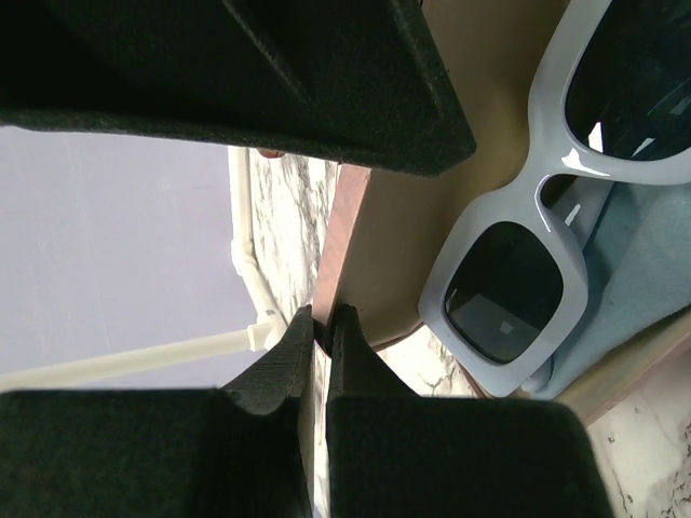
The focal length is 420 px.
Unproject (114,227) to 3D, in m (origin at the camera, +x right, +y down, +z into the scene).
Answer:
(-0.351, -0.056, 0.630)

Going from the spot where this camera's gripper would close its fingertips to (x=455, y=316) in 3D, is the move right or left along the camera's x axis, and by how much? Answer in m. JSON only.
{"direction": "right", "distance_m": 0.047}

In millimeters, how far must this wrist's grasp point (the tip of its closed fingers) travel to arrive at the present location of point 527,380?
76

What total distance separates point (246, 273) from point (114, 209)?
0.217 m

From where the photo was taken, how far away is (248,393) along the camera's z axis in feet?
0.250

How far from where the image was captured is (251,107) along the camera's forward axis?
0.245ft

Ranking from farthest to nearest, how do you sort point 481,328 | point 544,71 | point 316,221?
1. point 316,221
2. point 481,328
3. point 544,71

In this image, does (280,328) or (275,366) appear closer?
(275,366)

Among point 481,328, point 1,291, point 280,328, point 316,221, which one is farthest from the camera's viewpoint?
point 1,291

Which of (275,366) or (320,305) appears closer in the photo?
(275,366)

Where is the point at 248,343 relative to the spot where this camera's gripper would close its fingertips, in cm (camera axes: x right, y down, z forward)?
(-11.8, 8.0, 37.5)

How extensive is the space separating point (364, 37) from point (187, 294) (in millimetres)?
668

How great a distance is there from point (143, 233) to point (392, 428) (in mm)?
696

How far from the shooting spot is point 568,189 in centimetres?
13.4

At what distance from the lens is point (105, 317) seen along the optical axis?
24.98 inches

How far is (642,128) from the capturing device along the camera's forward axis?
10.4 cm

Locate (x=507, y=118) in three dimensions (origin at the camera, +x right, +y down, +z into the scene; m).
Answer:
(0.046, -0.043, 0.123)

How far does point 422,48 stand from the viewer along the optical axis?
0.075 metres

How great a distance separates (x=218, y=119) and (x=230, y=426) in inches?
2.16

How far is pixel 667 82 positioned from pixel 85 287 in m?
0.704

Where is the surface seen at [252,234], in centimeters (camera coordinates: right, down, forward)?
(-15.2, -4.6, 66.5)

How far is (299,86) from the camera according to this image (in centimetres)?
7.5

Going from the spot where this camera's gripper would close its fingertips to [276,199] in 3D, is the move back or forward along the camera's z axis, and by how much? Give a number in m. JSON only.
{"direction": "forward", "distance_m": 0.347}

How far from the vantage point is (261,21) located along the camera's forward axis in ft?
0.222

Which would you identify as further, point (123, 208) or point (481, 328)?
point (123, 208)

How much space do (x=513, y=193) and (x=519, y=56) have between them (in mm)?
40

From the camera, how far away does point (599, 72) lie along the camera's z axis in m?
0.104
